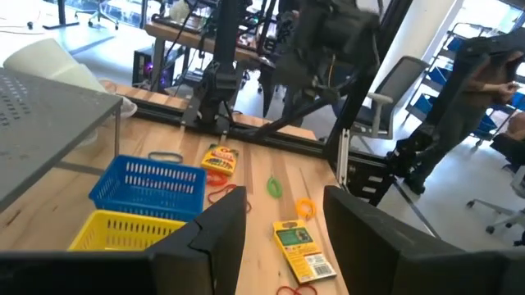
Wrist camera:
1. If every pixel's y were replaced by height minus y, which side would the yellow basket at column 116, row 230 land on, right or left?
Left
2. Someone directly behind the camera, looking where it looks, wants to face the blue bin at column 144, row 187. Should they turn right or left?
Left
